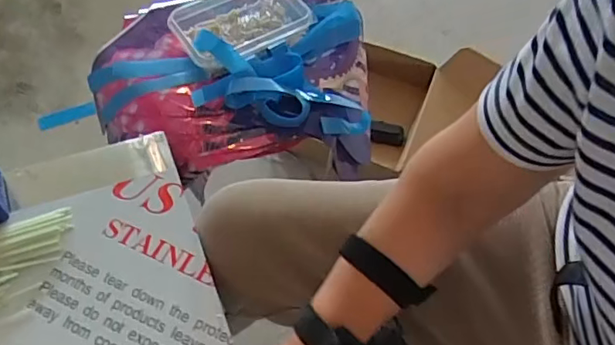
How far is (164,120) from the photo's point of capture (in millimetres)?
662

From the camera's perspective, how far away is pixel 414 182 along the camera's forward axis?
0.391 metres

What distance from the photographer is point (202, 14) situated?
2.369 ft

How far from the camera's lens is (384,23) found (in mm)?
1356

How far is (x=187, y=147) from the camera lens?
65.1 centimetres

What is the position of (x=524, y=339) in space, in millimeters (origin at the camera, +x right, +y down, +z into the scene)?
(176, 137, 478)

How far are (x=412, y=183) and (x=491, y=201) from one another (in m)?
0.052

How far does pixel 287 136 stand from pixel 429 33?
2.914 feet

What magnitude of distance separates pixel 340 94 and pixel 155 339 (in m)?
0.388

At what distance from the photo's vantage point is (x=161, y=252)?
21.55 inches

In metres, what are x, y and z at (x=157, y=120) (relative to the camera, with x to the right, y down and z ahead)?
(-0.194, -0.067, 0.663)

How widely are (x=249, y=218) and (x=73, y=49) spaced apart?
3.447 feet

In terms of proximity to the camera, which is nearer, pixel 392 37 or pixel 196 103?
pixel 196 103

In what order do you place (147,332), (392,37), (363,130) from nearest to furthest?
(147,332) → (363,130) → (392,37)

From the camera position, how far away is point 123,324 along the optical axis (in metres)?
0.505

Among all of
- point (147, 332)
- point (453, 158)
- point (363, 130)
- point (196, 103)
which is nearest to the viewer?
point (453, 158)

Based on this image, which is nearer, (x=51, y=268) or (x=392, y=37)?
(x=51, y=268)

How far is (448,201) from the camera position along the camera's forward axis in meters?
0.387

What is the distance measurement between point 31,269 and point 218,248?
0.193 metres

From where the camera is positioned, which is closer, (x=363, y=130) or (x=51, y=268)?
(x=51, y=268)

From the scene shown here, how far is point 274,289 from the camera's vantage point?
544 millimetres

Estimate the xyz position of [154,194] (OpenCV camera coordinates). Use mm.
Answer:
(-174, 25, 584)

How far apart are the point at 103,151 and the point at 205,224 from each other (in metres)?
0.169
